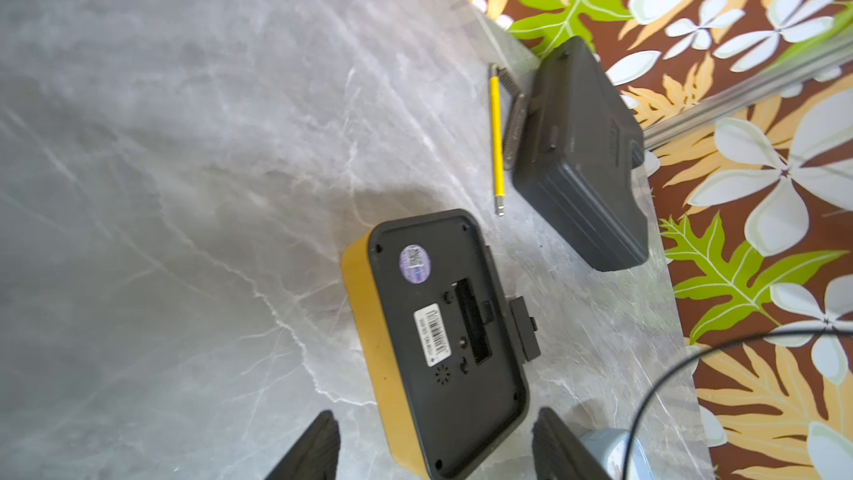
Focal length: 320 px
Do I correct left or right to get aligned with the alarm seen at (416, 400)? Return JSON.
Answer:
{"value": "left"}
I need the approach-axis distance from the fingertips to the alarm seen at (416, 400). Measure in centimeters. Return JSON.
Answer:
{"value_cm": 6.3}
